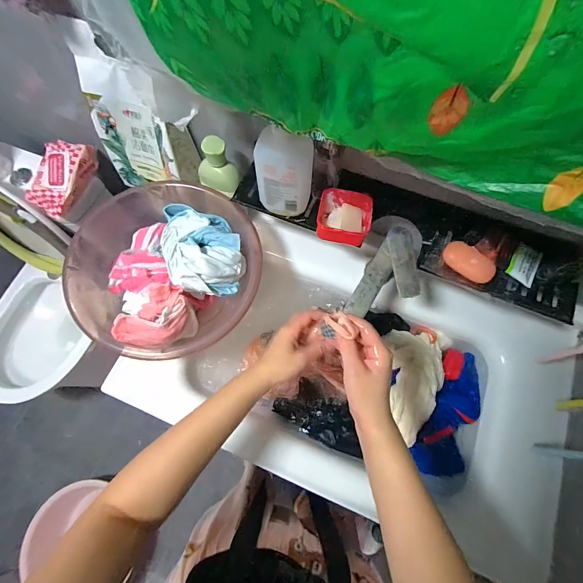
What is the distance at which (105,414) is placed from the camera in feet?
4.720

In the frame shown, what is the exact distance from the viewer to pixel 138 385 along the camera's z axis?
2.109 feet

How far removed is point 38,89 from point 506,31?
1.154 m

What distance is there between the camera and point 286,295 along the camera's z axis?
70.6 centimetres

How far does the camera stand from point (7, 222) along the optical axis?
91.9 centimetres

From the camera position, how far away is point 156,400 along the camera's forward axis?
0.663 meters

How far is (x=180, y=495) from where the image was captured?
36.4 cm

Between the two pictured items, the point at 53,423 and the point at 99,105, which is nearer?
the point at 99,105

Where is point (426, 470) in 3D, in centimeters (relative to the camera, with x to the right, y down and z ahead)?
(25.1, 33.3, 59.1)

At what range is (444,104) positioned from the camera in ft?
0.721

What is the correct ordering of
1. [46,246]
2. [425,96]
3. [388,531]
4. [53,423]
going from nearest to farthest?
[425,96], [388,531], [46,246], [53,423]

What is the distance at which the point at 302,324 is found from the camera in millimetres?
445

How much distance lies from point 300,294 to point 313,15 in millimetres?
549

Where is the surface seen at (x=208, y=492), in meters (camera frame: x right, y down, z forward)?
(-0.278, 0.674, 1.068)

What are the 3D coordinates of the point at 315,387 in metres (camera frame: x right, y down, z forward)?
(0.048, 0.195, 0.648)

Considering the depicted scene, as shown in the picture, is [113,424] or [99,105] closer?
[99,105]

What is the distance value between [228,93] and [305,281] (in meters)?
0.455

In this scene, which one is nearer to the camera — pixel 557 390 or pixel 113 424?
pixel 557 390

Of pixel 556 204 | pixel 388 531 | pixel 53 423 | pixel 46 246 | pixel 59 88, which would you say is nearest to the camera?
pixel 556 204

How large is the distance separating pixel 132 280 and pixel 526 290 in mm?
666

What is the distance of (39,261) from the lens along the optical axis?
41.16 inches

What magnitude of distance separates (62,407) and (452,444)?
1535mm

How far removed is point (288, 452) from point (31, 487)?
1.414m
